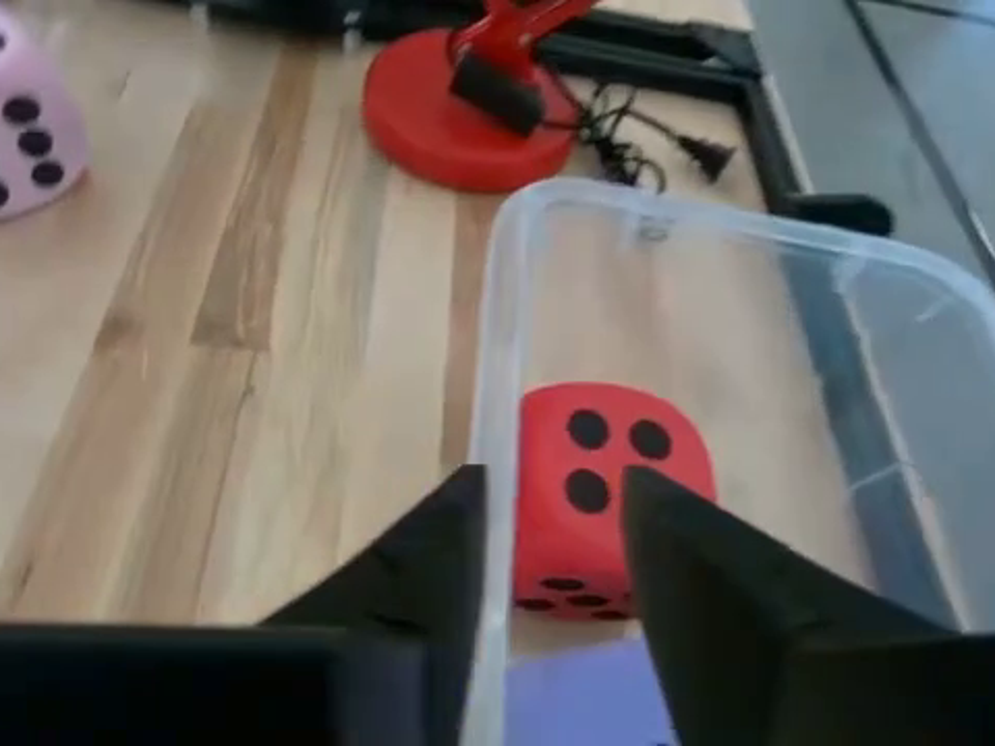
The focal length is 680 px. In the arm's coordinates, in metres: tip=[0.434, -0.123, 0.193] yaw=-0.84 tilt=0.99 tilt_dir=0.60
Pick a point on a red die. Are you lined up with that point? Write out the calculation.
Red die: at (600, 427)
Going straight down, the gripper lands at: (418, 706)
Gap right in the picture ~ 0.054 m
Gap up in the picture ~ 0.086 m
Picture right, in the arm's axes = (cos(yaw), sin(yaw)) = (cos(-0.84), sin(-0.84)) = (0.667, -0.745)
Picture up, in the arm's axes = (-sin(yaw), cos(yaw)) = (0.745, 0.667)
Move = gap right * picture right + gap up * picture up = 0.054 * (0.667, -0.745) + 0.086 * (0.745, 0.667) = (0.100, 0.017) m
Target = tip + move = (0.434, -0.123) + (0.100, 0.017) = (0.534, -0.106) m
Distance to move = sqrt(0.100**2 + 0.017**2) = 0.101 m
Lined up (within 0.02 m)? 0.101 >= 0.02, so no
